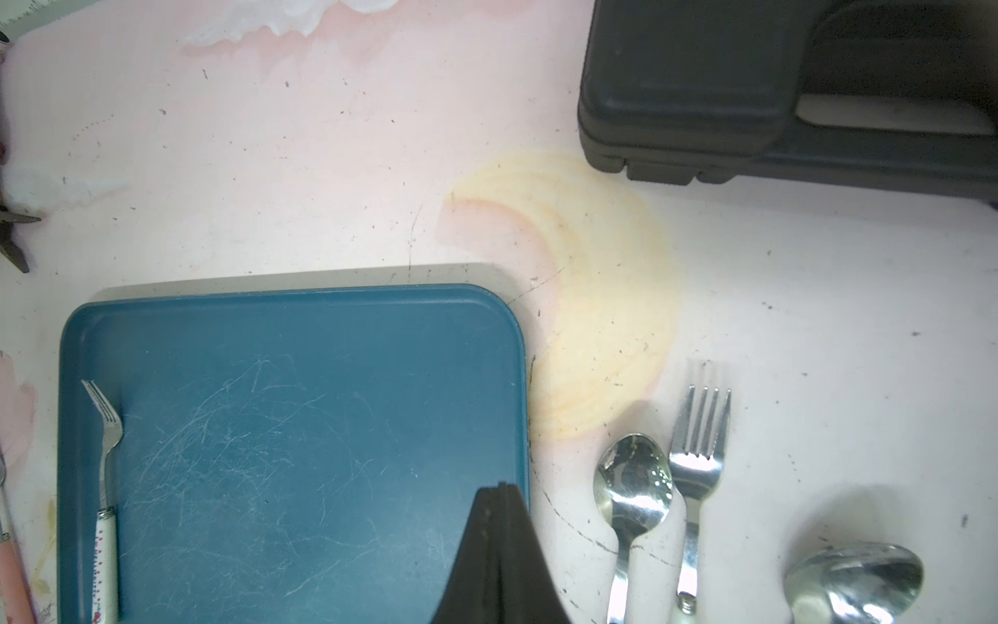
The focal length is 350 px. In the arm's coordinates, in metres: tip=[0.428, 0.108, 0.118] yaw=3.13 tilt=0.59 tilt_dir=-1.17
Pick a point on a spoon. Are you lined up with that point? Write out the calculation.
Spoon: at (632, 479)
Spot straight below the gripper: (542, 420)
Error right in the image ≈ 0.043 m
Error up in the image ≈ -0.019 m
Image right, in the arm's axes = (cos(yaw), sin(yaw)) = (cos(3.13), sin(3.13)) = (-1.000, 0.012)
Image up, in the arm's axes = (-sin(yaw), cos(yaw)) = (-0.012, -1.000)
Move = error right · image right + error up · image up = 0.043 · (-1.000, 0.012) + (-0.019) · (-0.012, -1.000) = (-0.043, 0.020) m
New position = tip + move = (0.428, 0.108) + (-0.043, 0.020) = (0.385, 0.128) m
Length of the move = √((-0.043)² + 0.020²) = 0.047 m
Lined up (within 0.02 m)? 0.047 ≥ 0.02, so no
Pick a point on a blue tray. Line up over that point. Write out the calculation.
Blue tray: at (324, 417)
Spot straight below the gripper: (542, 420)
Error right in the image ≈ -0.140 m
Error up in the image ≈ -0.009 m
Image right, in the arm's axes = (cos(yaw), sin(yaw)) = (cos(3.13), sin(3.13)) = (-1.000, 0.012)
Image up, in the arm's axes = (-sin(yaw), cos(yaw)) = (-0.012, -1.000)
Move = error right · image right + error up · image up = -0.140 · (-1.000, 0.012) + (-0.009) · (-0.012, -1.000) = (0.140, 0.007) m
New position = tip + move = (0.428, 0.108) + (0.140, 0.007) = (0.568, 0.115) m
Length of the move = √(0.140² + 0.007²) = 0.140 m
Lined up before the move (within 0.02 m)? 0.140 ≥ 0.02, so no
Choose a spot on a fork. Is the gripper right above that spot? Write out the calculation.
Fork: at (105, 536)
Spot straight below the gripper: (542, 420)
Error right in the image ≈ -0.331 m
Error up in the image ≈ -0.104 m
Image right, in the arm's axes = (cos(yaw), sin(yaw)) = (cos(3.13), sin(3.13)) = (-1.000, 0.012)
Image up, in the arm's axes = (-sin(yaw), cos(yaw)) = (-0.012, -1.000)
Move = error right · image right + error up · image up = -0.331 · (-1.000, 0.012) + (-0.104) · (-0.012, -1.000) = (0.332, 0.100) m
New position = tip + move = (0.428, 0.108) + (0.332, 0.100) = (0.760, 0.208) m
Length of the move = √(0.332² + 0.100²) = 0.347 m
Lined up (within 0.02 m)? 0.347 ≥ 0.02, so no
